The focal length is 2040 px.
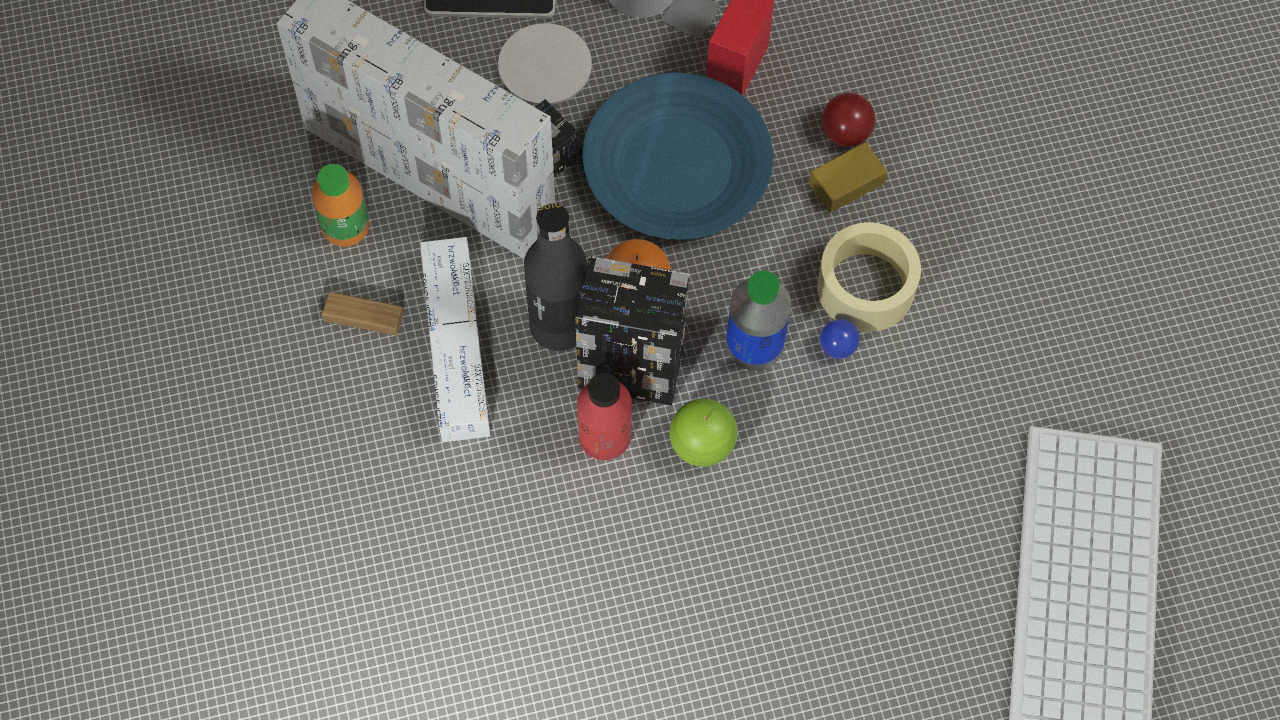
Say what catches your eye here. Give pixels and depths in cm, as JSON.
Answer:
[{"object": "ball", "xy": [848, 119], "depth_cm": 210.3}, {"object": "box", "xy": [740, 42], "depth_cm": 209.5}]

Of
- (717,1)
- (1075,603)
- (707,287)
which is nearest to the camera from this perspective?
(1075,603)

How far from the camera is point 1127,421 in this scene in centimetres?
202.8

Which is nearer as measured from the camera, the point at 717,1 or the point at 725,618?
the point at 725,618

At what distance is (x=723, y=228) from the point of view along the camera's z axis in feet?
6.83

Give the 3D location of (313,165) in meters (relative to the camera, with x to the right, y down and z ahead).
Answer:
(-0.342, -0.204, 2.134)

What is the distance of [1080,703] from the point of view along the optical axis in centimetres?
189.8

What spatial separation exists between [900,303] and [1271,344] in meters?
0.39

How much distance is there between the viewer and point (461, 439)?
2.01 metres

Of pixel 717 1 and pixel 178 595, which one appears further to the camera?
pixel 717 1

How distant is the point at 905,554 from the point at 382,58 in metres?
0.69

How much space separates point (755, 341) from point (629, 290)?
15.8 centimetres

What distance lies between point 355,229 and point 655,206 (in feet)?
1.02

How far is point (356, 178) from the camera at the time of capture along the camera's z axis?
2048 millimetres

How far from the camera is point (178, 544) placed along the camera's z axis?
1.97 meters

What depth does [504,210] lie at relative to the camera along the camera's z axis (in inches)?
79.44

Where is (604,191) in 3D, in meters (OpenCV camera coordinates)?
(-0.037, -0.174, 2.104)

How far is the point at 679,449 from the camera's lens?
196.9 cm
